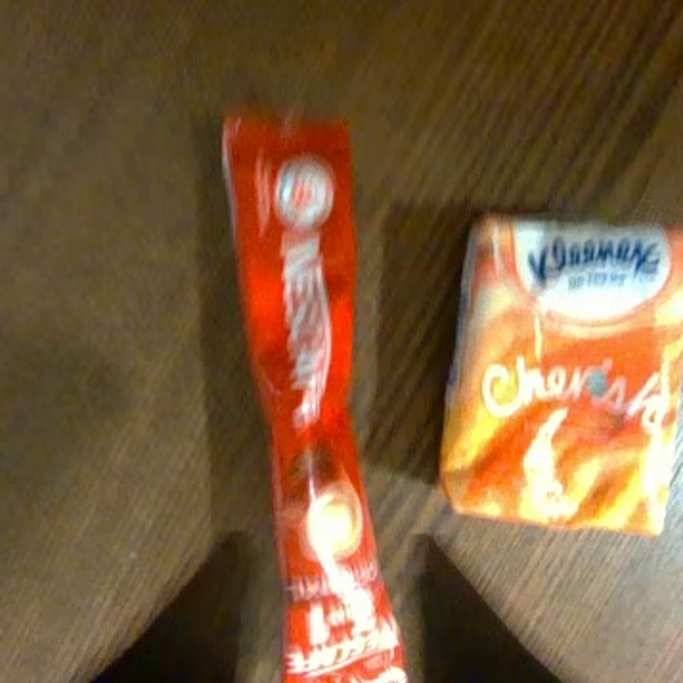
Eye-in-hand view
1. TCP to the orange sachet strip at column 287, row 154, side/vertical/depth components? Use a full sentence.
The move that takes the tool tip to the orange sachet strip at column 287, row 154, in its own frame, is 0.010 meters to the left, 0.049 meters up and 0.084 meters forward.
